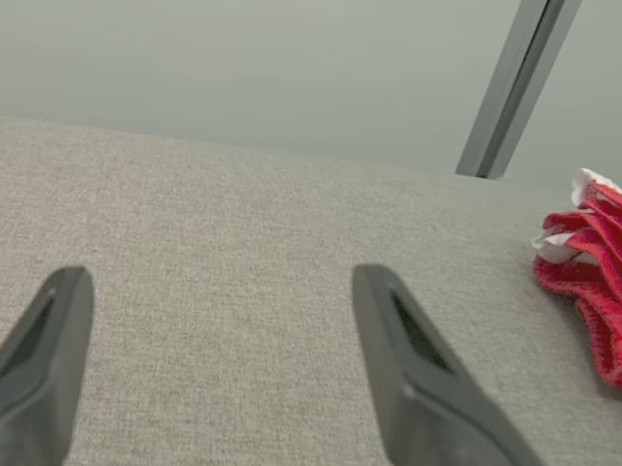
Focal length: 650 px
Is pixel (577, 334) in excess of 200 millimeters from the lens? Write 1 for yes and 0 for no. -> 1
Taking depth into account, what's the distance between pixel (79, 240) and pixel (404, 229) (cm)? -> 18.0
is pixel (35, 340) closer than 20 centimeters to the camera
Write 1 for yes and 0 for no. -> 1
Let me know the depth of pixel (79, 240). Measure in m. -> 0.304
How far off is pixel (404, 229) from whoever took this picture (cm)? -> 38.2
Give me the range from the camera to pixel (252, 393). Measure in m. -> 0.245
